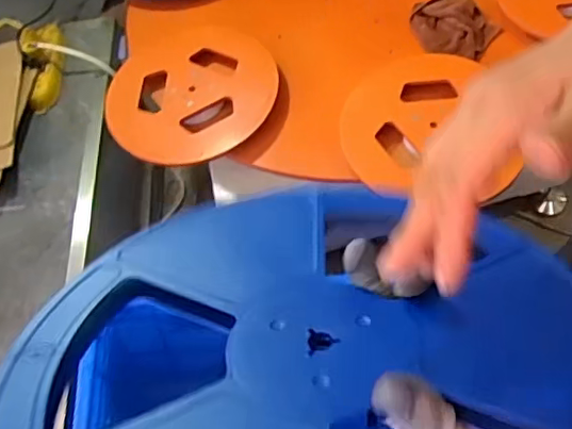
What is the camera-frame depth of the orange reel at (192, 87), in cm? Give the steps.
Opposite edges: (105, 96), (276, 96)
Real span parallel to the image plane ≈ 27.7 cm
Span in pixels = 276 - 105 = 171 px
Focal length ≈ 590 px
Distance = focal length × real span / span in pixels = 590 × 27.7 / 171 = 95.6 cm
